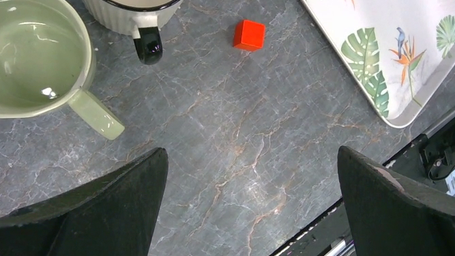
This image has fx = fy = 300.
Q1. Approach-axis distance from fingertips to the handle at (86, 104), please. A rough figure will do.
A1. About 0.05 meters.

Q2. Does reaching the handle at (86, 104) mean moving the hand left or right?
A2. From what I can see, left.

